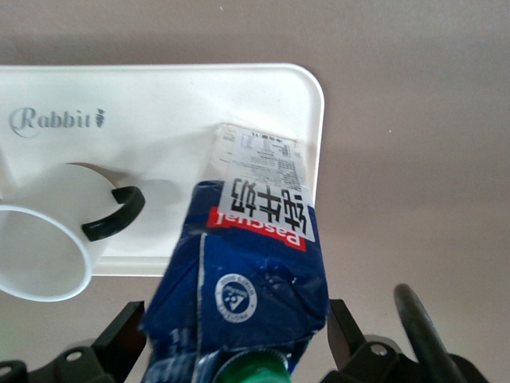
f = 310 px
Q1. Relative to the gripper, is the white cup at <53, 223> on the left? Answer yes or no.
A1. Yes

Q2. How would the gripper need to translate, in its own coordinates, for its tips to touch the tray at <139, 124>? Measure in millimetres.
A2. 92 mm left, 107 mm up and 120 mm forward

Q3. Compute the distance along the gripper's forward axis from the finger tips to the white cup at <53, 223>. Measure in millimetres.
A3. 60 mm

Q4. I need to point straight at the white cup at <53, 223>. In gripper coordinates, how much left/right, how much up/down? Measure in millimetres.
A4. 134 mm left and 32 mm up

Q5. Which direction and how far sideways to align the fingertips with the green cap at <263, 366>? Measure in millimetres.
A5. 12 mm right

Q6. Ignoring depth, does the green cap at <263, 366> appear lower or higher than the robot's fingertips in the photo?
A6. Lower

